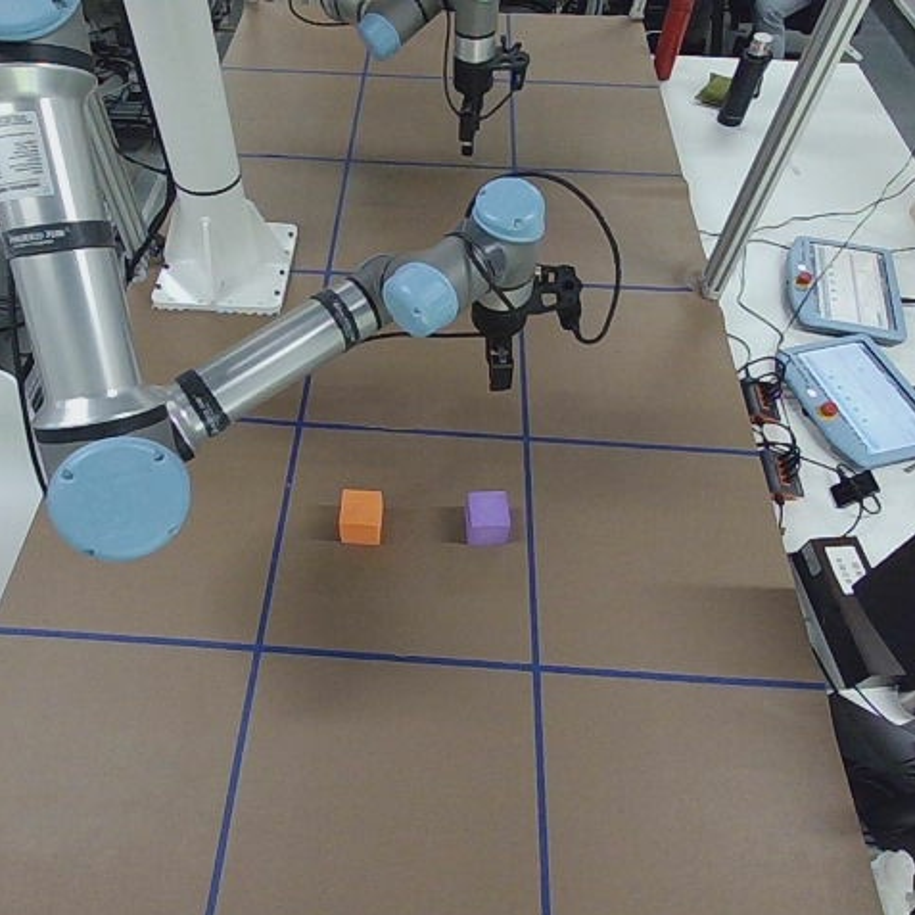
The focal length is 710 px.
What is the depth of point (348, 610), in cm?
105.5
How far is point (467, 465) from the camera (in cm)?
120.1
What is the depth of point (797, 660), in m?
1.008
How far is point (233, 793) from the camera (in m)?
0.912
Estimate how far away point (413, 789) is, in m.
0.914
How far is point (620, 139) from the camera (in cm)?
177.4
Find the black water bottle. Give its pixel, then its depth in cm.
(741, 91), 192.7 cm
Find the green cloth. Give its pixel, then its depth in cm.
(718, 85), 203.8 cm
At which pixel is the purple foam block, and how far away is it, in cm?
(488, 511), 108.2 cm
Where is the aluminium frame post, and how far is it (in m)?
(833, 35), 1.017 m
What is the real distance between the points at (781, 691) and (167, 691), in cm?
85.0
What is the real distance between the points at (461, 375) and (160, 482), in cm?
78.6
